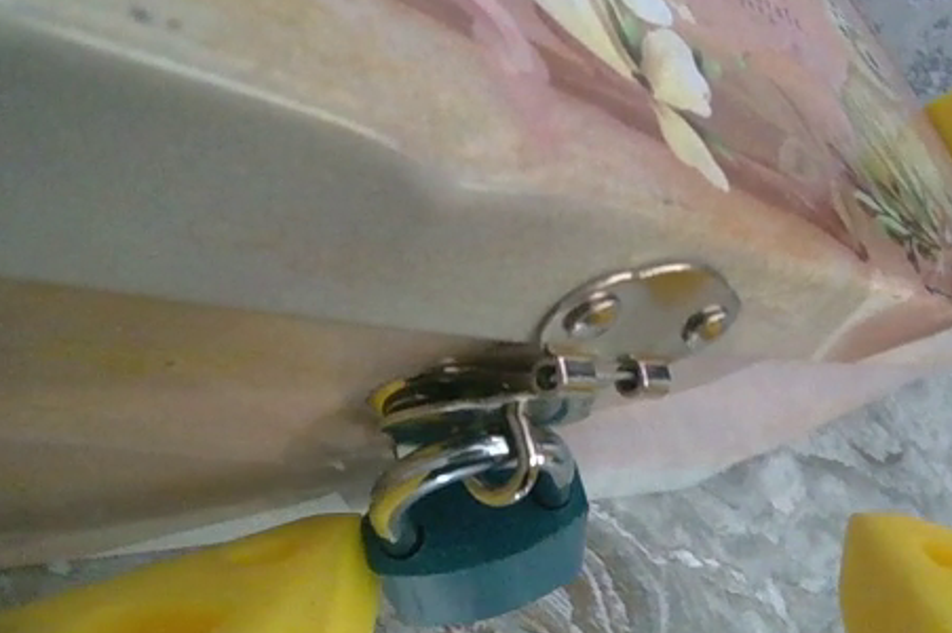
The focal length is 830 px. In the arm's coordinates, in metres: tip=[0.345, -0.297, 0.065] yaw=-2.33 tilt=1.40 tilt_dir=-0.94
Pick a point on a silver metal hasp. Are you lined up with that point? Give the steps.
Silver metal hasp: pixel (621, 321)
Spot straight below the gripper: (592, 557)
Gap right in the picture ~ -0.025 m, ignoring height (the point only appears right of the landing spot because of the viewpoint)
Gap up in the picture ~ 0.003 m
Picture right, in the arm's axes = (cos(yaw), sin(yaw)) = (cos(-2.33), sin(-2.33)) = (-0.688, -0.725)
Picture up, in the arm's axes = (-sin(yaw), cos(yaw)) = (0.725, -0.688)
Move = gap right * picture right + gap up * picture up = -0.025 * (-0.688, -0.725) + 0.003 * (0.725, -0.688) = (0.019, 0.016) m
Goal = tip + move = (0.345, -0.297) + (0.019, 0.016) = (0.364, -0.281) m
Length of the move = sqrt(0.019**2 + 0.016**2) = 0.025 m
Lined up (within 0.02 m)? 0.025 >= 0.02, so no
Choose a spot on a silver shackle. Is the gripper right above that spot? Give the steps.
Silver shackle: pixel (414, 482)
Spot straight below the gripper: (592, 557)
Gap right in the picture ~ -0.026 m
Gap up in the picture ~ -0.002 m
Picture right, in the arm's axes = (cos(yaw), sin(yaw)) = (cos(-2.33), sin(-2.33)) = (-0.688, -0.725)
Picture up, in the arm's axes = (-sin(yaw), cos(yaw)) = (0.725, -0.688)
Move = gap right * picture right + gap up * picture up = -0.026 * (-0.688, -0.725) + (-0.002) * (0.725, -0.688) = (0.016, 0.020) m
Goal = tip + move = (0.345, -0.297) + (0.016, 0.020) = (0.361, -0.277) m
Length of the move = sqrt(0.016**2 + 0.020**2) = 0.026 m
Lined up (within 0.02 m)? 0.026 >= 0.02, so no
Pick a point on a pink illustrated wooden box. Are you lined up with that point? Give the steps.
Pink illustrated wooden box: pixel (336, 58)
Spot straight below the gripper: (592, 557)
Gap right in the picture ~ -0.057 m
Gap up in the picture ~ -0.008 m, ignoring height (the point only appears above the landing spot because of the viewpoint)
Picture right, in the arm's axes = (cos(yaw), sin(yaw)) = (cos(-2.33), sin(-2.33)) = (-0.688, -0.725)
Picture up, in the arm's axes = (-sin(yaw), cos(yaw)) = (0.725, -0.688)
Move = gap right * picture right + gap up * picture up = -0.057 * (-0.688, -0.725) + (-0.008) * (0.725, -0.688) = (0.033, 0.047) m
Goal = tip + move = (0.345, -0.297) + (0.033, 0.047) = (0.378, -0.250) m
Length of the move = sqrt(0.033**2 + 0.047**2) = 0.057 m
Lined up (within 0.02 m)? 0.057 >= 0.02, so no
